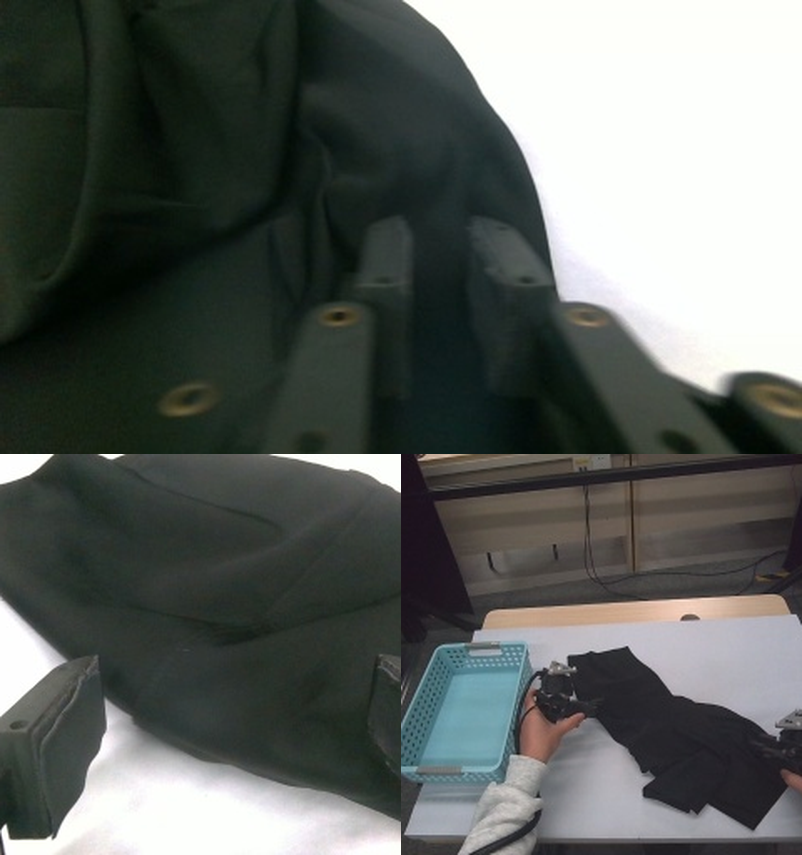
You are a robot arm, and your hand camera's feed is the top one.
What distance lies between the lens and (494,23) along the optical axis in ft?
0.595

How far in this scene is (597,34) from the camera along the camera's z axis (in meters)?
0.176

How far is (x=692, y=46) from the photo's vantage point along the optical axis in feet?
0.563

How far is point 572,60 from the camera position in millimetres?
170

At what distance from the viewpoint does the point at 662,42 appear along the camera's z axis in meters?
0.173

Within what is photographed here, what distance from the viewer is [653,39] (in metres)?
0.174

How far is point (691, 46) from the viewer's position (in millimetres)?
172
